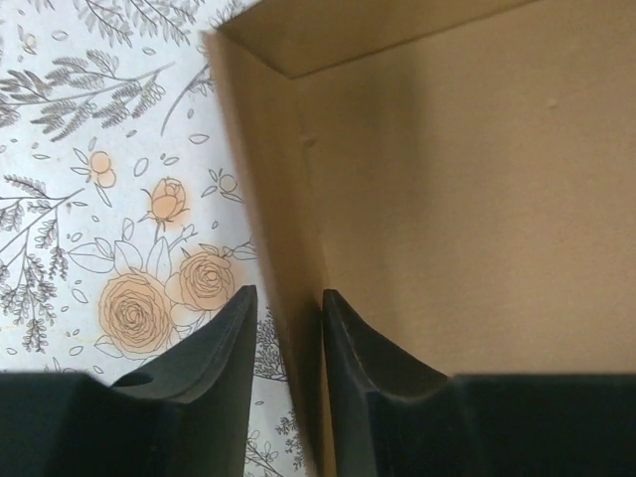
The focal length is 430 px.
(1) Quick one: the surface at column 14, row 300 or the surface at column 392, row 168, which is farther out from the camera?
A) the surface at column 14, row 300
B) the surface at column 392, row 168
Solution: A)
(2) Quick one: the surface at column 538, row 351 or the surface at column 341, row 315, which is farther out from the camera?
A) the surface at column 341, row 315
B) the surface at column 538, row 351
Solution: B)
(3) What's the camera's distance to the surface at column 212, row 273?
A) 19 cm
B) 5 cm
C) 12 cm
D) 8 cm
Solution: A)
